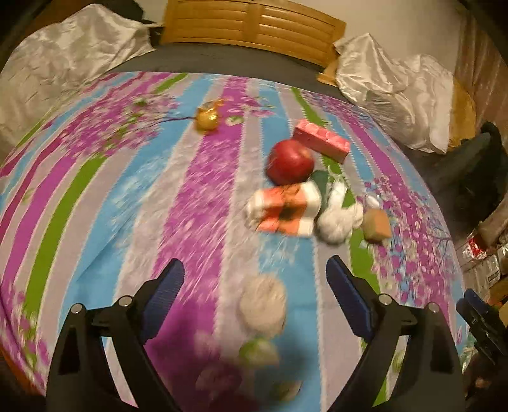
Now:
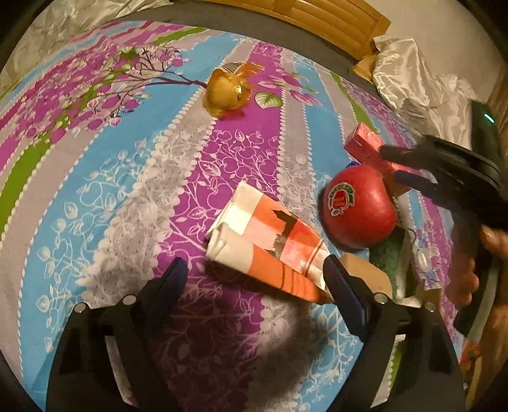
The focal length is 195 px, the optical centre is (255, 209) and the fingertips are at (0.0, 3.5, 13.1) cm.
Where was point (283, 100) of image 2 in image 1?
[244, 118]
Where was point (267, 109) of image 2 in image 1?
[233, 126]
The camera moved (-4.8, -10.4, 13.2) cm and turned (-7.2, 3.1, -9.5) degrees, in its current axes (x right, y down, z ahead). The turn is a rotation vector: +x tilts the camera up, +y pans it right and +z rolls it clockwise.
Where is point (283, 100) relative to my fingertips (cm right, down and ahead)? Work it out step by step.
In image 1: (244, 118)
Lens distortion: too large to triangulate
Depth by eye ~ 26.2 cm
Right of the camera ~ 4.2 cm
Down from the camera ~ -16.7 cm
Offset = (right, down, depth) - fingertips = (4.2, -16.7, 26.2) - (0.0, 3.5, 13.1) = (4.2, -20.2, 13.1) cm
Between the fingers? no
